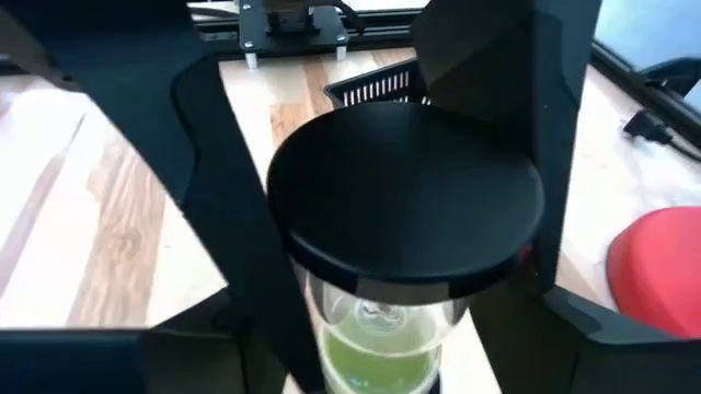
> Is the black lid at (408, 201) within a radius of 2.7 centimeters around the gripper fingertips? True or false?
false
